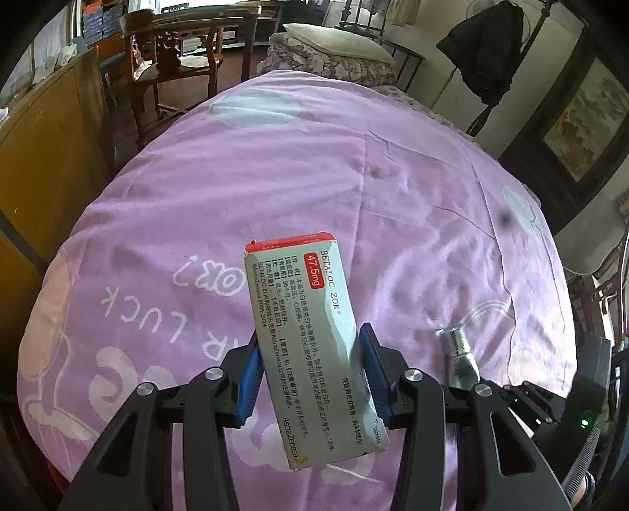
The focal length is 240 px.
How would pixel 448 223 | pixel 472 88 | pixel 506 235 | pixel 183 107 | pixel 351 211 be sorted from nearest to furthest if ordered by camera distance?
pixel 351 211, pixel 448 223, pixel 506 235, pixel 472 88, pixel 183 107

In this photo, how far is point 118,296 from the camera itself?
0.155 m

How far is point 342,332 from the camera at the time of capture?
0.322 feet

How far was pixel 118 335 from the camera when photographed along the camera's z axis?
142mm

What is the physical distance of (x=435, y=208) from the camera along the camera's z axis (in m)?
0.294

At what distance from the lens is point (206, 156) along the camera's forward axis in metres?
0.246

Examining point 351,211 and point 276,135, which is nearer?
point 351,211

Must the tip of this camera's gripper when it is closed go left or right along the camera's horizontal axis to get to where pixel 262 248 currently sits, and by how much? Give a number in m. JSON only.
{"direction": "left", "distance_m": 0.024}

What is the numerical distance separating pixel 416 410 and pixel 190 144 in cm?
34.2

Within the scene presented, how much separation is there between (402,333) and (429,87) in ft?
6.249

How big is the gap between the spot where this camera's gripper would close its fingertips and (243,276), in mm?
90

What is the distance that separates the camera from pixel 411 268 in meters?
0.235

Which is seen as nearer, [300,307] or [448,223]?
[300,307]

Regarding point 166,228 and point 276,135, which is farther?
point 276,135

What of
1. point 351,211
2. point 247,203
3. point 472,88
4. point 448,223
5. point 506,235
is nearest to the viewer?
point 247,203

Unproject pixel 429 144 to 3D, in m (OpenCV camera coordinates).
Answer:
(0.223, -0.242, 0.389)

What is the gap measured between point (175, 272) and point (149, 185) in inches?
4.78

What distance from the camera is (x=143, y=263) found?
0.173 meters

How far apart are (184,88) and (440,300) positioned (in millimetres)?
2194

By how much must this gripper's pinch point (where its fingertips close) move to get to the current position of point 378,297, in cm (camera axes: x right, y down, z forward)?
(5.7, -0.8, 8.1)

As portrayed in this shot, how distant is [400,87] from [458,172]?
173.6 cm

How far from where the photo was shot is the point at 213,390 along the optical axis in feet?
0.219

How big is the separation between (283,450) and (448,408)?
0.133 metres

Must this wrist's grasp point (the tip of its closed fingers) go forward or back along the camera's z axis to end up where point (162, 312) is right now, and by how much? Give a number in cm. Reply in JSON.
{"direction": "forward", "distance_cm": 3.1}

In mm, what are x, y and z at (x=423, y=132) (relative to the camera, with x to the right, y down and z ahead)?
(226, -285, 413)

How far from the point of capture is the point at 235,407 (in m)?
0.064

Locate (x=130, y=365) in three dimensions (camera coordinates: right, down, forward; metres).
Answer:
(-0.144, 0.076, 0.135)
